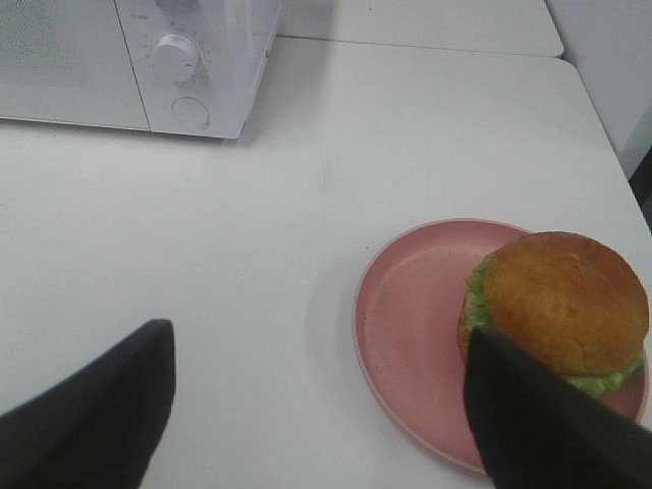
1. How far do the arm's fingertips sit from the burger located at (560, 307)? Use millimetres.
226
